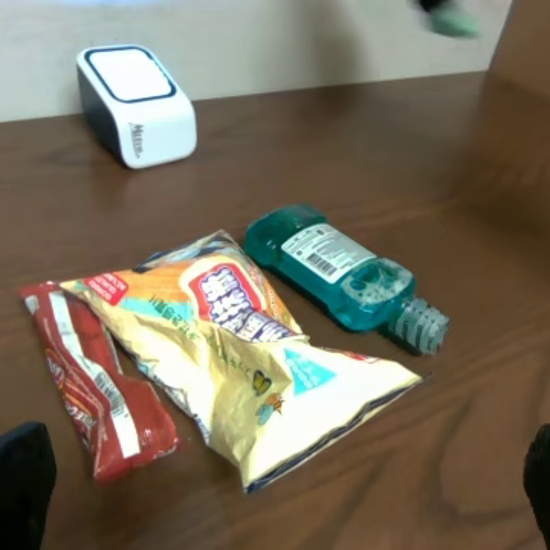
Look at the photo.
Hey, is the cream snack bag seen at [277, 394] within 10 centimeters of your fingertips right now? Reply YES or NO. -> NO
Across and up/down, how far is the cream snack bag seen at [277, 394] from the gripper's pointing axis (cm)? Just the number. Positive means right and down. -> -0.4, 8.7
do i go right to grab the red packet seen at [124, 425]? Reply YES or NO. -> NO
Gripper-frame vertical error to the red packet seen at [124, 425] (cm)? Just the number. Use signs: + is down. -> 11.0
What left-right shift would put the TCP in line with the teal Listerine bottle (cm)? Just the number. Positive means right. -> 5.1
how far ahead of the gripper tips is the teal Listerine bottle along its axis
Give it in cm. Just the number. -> 25.6
